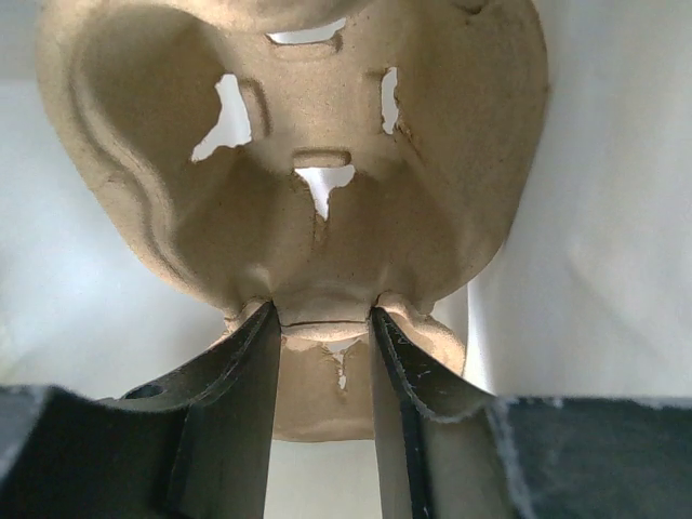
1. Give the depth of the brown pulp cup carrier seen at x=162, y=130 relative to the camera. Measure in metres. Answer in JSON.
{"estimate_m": 0.106}
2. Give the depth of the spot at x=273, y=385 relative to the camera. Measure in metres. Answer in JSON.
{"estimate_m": 0.124}
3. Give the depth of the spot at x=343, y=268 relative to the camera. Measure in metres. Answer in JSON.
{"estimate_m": 0.136}
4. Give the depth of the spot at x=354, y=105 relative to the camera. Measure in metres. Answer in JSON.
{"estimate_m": 0.124}
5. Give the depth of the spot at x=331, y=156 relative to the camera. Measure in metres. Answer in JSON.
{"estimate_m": 0.137}
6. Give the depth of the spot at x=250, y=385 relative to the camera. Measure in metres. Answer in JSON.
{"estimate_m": 0.095}
